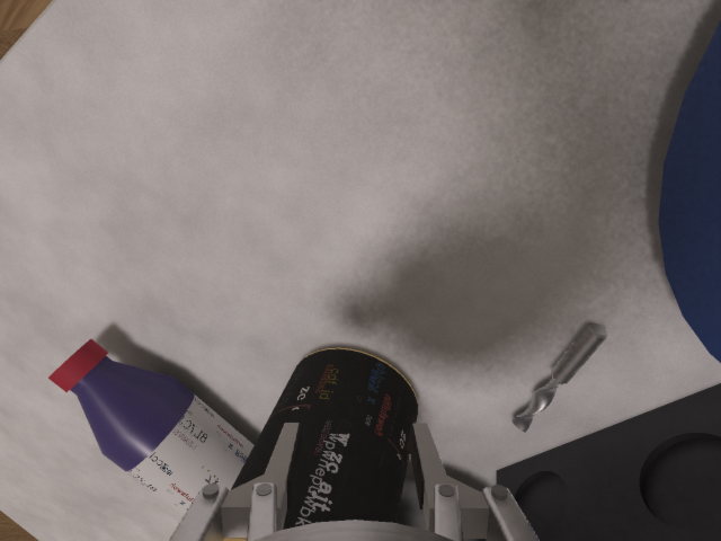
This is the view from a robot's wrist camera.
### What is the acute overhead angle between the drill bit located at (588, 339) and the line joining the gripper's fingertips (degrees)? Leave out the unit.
74

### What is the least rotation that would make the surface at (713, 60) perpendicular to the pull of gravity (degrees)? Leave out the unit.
6

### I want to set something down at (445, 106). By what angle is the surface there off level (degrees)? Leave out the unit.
0

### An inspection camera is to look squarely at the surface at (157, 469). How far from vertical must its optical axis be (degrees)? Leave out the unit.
27

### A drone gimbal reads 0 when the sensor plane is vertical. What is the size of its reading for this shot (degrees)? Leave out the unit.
54

